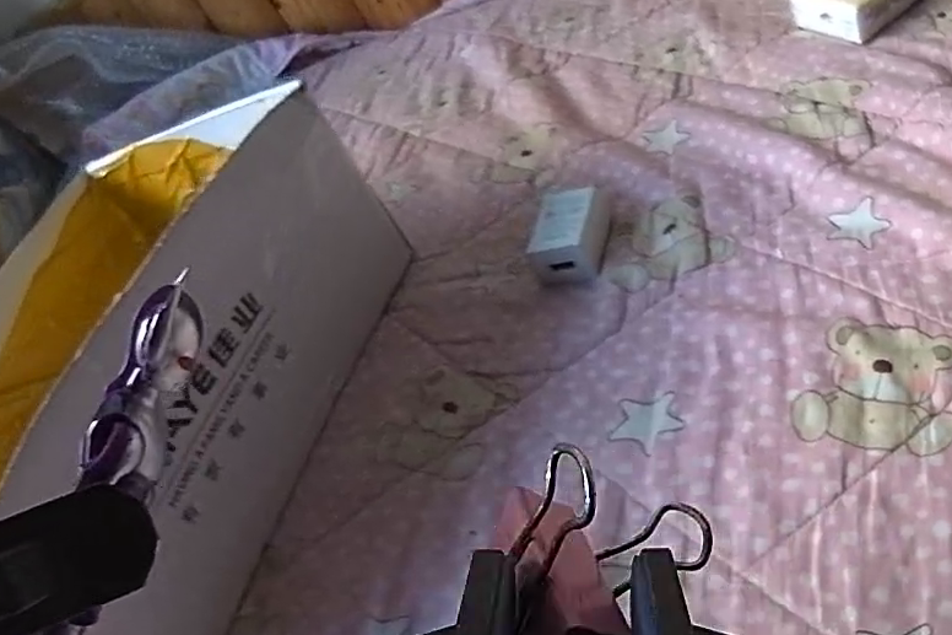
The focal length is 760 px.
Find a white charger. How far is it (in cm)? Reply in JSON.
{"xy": [569, 236], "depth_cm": 33.9}
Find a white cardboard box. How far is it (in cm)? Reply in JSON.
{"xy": [290, 252], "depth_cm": 32.3}
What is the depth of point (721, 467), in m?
0.256
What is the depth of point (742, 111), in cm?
38.9
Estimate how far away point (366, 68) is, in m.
0.642
